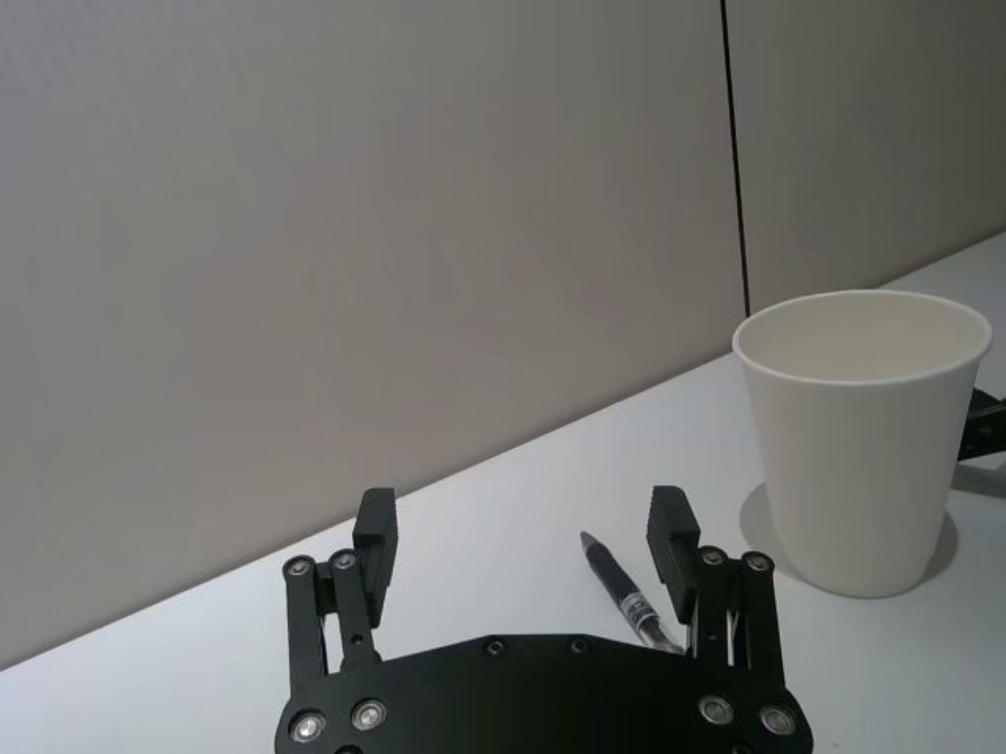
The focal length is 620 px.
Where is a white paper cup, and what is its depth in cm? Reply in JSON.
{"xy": [829, 446], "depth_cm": 22.7}
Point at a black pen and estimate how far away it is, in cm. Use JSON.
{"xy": [626, 596], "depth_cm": 28.2}
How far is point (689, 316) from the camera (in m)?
0.475
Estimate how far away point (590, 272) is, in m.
0.428
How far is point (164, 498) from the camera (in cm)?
36.4
